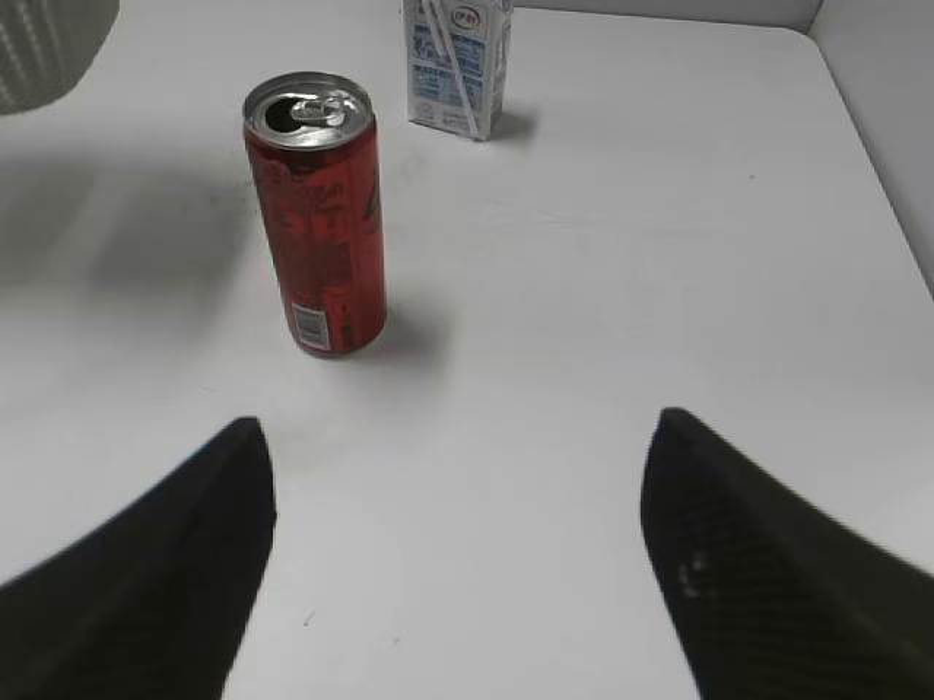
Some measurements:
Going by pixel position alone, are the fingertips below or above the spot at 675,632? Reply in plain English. The fingertips appear above the spot at 675,632 in the shot.
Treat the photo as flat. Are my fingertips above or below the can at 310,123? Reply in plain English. In the photo, the fingertips are below the can at 310,123.
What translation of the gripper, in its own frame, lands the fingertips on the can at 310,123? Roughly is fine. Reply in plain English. That's 6 cm to the left, 3 cm up and 20 cm forward.
